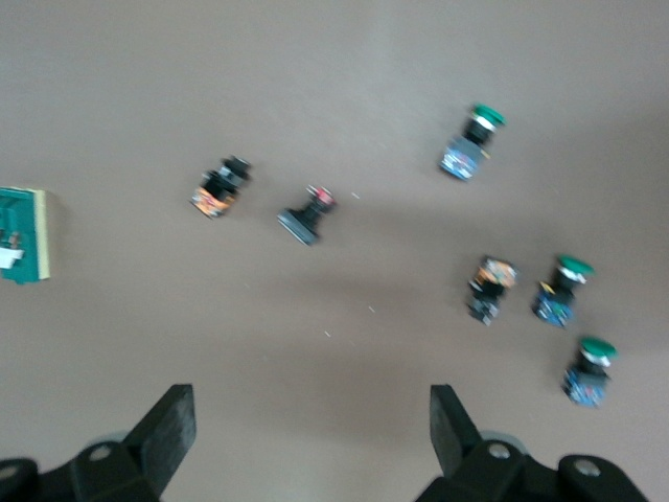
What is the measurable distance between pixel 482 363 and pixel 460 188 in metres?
0.227

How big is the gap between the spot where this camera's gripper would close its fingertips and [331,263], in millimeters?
349

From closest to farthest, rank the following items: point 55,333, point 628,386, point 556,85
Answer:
point 556,85 → point 628,386 → point 55,333

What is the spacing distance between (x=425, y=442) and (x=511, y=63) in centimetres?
48.9

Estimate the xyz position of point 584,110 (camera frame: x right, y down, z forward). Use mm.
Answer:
(273, -157, 442)

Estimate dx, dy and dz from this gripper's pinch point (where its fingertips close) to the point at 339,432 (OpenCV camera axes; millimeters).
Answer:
(13, 192, 401)

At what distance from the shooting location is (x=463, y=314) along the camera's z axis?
50.8 centimetres

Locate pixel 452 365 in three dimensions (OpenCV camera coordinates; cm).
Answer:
(14.9, 14.7, 52.5)

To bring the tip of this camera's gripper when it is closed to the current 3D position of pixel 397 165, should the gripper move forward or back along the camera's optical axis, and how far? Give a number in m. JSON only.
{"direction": "forward", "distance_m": 0.311}

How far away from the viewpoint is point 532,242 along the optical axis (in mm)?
480

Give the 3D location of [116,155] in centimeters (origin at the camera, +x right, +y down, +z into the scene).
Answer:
(-27.7, -12.2, 50.4)

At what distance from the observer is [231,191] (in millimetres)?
483

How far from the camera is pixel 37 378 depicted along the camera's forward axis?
0.593 m

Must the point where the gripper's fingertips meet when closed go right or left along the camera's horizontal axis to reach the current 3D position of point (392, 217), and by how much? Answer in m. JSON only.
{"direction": "right", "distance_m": 0.077}

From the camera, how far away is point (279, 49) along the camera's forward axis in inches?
18.02

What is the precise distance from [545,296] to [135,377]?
0.559m

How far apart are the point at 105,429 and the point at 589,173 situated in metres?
0.744

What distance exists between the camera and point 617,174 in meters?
0.454

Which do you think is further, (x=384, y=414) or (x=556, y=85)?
(x=384, y=414)

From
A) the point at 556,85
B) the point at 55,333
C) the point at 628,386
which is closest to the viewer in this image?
the point at 556,85

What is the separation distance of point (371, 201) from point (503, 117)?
0.553 ft

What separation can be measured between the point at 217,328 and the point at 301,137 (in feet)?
0.905

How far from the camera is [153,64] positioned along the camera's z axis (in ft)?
1.557

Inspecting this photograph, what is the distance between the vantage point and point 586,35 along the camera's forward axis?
0.426 m

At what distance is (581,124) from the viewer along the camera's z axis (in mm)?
446

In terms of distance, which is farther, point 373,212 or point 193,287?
point 193,287
